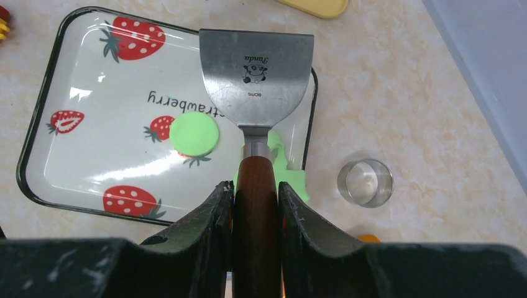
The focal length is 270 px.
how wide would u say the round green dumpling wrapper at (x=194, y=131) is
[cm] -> approximately 6.7 centimeters
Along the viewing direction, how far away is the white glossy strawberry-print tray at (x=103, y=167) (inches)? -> approximately 13.8 inches
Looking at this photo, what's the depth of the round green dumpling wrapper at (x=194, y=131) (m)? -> approximately 0.368 meters
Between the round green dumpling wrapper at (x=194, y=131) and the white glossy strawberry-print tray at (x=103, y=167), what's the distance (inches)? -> approximately 5.0 inches
